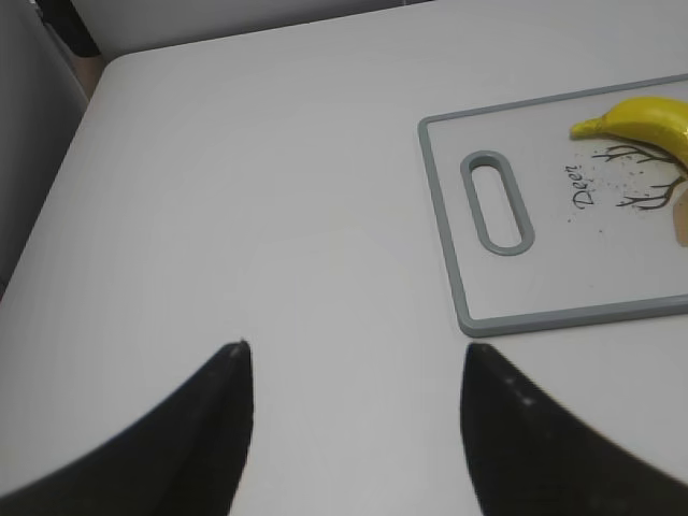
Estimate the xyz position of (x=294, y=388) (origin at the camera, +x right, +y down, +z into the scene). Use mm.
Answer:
(-36, 99, 359)

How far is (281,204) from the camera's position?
1.537 ft

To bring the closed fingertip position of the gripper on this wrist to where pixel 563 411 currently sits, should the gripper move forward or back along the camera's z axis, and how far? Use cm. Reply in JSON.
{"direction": "back", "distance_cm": 3.1}

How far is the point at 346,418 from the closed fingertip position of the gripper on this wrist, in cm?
23.4

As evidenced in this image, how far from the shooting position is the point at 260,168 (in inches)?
19.82

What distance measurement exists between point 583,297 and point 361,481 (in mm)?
190

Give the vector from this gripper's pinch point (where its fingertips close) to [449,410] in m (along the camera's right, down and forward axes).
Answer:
(0.062, 0.073, 0.212)

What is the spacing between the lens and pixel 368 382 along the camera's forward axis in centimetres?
35.3

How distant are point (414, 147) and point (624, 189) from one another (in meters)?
0.18

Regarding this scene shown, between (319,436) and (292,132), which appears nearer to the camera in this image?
(319,436)

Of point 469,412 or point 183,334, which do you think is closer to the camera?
point 469,412

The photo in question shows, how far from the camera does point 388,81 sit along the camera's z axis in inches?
21.89

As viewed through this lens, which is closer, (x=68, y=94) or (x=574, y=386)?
(x=574, y=386)

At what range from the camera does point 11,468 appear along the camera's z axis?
357mm

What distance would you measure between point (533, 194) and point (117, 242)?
1.179 feet

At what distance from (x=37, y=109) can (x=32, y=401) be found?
34.5 centimetres

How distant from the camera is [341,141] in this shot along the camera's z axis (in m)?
0.51

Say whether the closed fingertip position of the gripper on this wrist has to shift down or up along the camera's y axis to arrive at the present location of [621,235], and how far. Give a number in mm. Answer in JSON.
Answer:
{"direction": "up", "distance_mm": 37}

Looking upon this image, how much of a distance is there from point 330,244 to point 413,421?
159mm

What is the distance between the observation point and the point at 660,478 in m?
0.07

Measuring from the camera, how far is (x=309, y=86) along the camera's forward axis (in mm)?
572

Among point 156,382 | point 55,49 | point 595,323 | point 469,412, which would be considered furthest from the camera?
point 55,49

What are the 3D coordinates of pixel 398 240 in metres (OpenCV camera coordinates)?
(0.041, -0.002, 0.422)

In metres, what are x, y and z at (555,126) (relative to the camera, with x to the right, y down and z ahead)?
(0.184, -0.103, 0.469)

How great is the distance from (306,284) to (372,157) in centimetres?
14.6

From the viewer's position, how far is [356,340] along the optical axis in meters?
0.37

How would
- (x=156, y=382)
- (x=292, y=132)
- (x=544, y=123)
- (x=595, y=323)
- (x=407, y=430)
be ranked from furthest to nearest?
1. (x=292, y=132)
2. (x=544, y=123)
3. (x=156, y=382)
4. (x=595, y=323)
5. (x=407, y=430)
